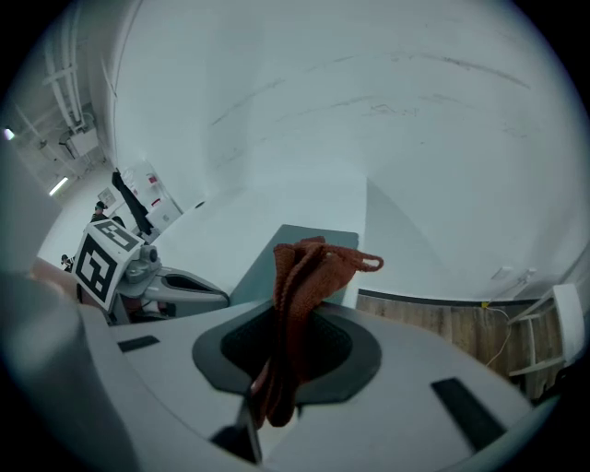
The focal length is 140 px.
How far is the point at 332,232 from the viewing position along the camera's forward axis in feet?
0.753

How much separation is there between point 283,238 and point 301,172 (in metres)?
0.294

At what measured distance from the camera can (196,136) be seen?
1.638 feet

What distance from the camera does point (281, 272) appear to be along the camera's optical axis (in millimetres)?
95

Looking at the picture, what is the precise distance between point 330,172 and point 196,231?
0.506 metres

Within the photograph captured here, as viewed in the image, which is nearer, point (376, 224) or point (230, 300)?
point (230, 300)

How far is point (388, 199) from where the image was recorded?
383mm

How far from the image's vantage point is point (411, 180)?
31.2 centimetres

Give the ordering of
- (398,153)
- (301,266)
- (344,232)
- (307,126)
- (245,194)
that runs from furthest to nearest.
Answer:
(245,194), (307,126), (398,153), (344,232), (301,266)

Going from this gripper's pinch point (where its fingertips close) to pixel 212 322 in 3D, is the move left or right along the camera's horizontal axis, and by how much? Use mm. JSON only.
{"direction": "left", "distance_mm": 36}

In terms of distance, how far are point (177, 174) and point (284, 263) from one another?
3.813 ft

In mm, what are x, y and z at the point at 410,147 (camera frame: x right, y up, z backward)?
(297, 218, -261)

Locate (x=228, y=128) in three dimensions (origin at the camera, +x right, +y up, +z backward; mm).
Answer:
(-250, 393, -426)

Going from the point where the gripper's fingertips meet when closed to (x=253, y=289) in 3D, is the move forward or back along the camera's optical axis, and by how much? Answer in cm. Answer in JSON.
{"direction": "forward", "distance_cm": 8.5}

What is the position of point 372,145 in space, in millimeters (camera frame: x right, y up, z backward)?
(208, 231, -305)

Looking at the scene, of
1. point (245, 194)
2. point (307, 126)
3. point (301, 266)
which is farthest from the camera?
point (245, 194)

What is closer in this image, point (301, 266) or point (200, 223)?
point (301, 266)

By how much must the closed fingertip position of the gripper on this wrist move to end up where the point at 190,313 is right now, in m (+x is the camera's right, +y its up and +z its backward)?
(-0.116, -0.044, -0.022)

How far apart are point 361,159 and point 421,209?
253mm

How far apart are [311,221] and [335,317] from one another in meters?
0.235

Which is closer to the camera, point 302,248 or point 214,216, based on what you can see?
point 302,248

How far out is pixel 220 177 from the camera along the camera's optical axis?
63.0 cm

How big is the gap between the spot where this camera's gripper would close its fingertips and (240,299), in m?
0.113

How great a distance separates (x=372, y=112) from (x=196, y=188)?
0.998 meters

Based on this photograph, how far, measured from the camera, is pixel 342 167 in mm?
384

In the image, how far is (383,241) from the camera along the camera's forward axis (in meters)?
0.494

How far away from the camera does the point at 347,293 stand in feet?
0.504
